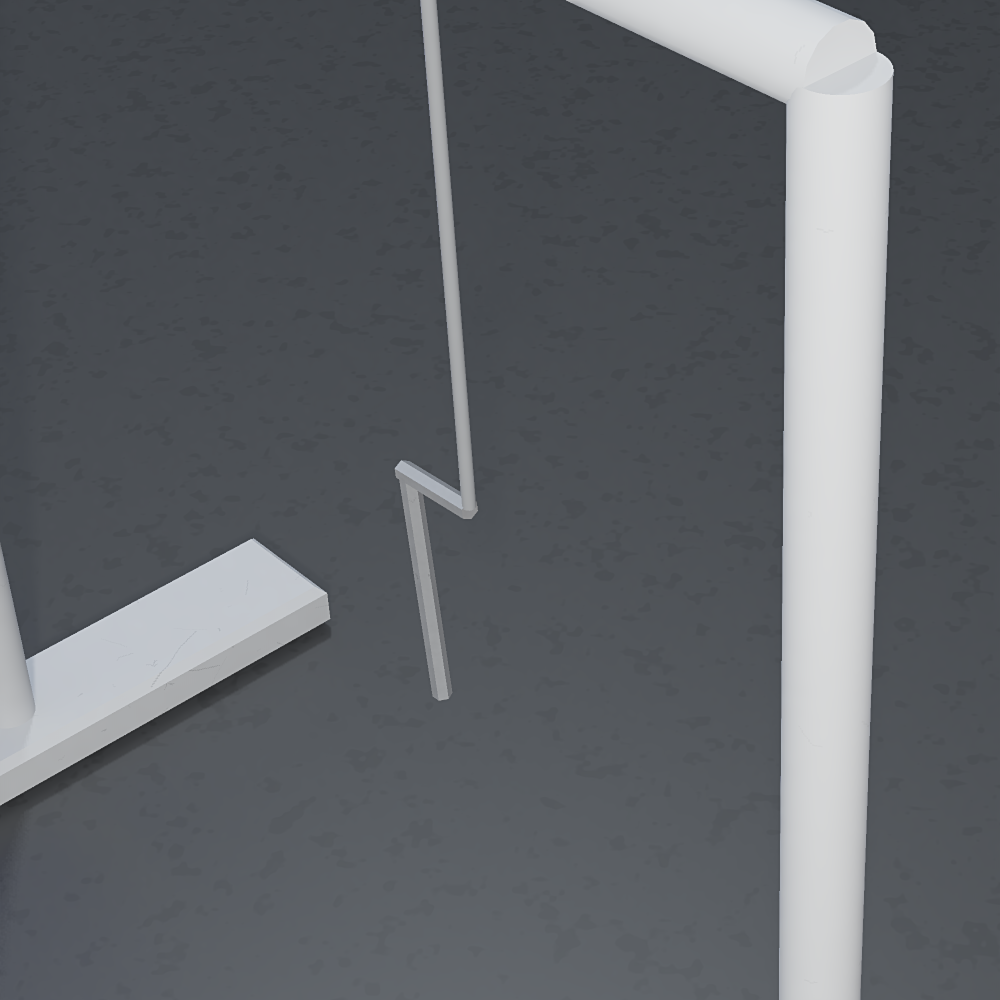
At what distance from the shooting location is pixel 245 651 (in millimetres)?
632

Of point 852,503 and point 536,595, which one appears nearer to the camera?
point 852,503

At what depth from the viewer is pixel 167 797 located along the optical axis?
0.603 meters

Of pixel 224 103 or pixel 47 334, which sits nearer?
pixel 47 334

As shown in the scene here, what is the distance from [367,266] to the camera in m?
0.779

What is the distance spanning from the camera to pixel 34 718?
0.609 m

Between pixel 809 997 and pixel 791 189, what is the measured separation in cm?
13.1

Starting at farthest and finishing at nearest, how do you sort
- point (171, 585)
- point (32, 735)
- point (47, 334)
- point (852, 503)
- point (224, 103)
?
point (224, 103) > point (47, 334) > point (171, 585) > point (32, 735) > point (852, 503)

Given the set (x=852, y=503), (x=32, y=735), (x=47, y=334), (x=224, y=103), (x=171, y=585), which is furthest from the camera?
(x=224, y=103)

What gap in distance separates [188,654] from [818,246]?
345 mm

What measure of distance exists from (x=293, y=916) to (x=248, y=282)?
0.257 meters

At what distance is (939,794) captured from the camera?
58.9cm

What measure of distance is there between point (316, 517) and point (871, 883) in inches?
7.36

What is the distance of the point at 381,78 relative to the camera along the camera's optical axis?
870 millimetres

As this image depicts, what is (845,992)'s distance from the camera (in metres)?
0.379

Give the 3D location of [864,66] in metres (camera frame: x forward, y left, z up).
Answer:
(0.296, -0.040, 0.048)

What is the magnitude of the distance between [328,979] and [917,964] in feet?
0.400

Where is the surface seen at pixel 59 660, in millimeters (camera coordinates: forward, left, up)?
(625, 103, -38)

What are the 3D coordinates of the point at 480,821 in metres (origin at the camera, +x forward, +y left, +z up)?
(0.591, 0.004, -0.071)

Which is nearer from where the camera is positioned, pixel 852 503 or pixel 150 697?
pixel 852 503

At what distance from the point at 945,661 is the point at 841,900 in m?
0.265

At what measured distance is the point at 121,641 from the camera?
0.629 m

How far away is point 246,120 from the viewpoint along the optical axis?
0.853 m
